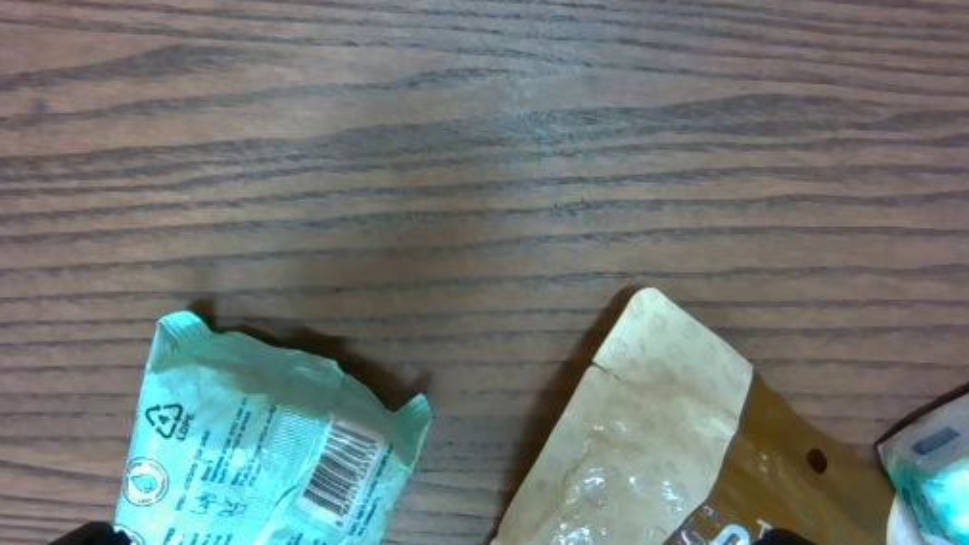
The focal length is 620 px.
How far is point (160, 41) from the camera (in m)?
0.165
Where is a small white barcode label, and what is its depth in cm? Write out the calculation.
Pixel: (354, 446)
Endpoints: (319, 516), (361, 427)
Size in the image = √((361 − 319)² + (516 − 427)²) = 98 px
Physical size ≈ 2.8 cm
Depth = focal length × physical size / size in the image = 620 × 2.8 / 98 = 17.7 cm
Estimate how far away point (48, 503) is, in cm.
19.4
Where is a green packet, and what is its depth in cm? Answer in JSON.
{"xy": [273, 451], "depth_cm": 16.6}
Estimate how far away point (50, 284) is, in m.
0.179
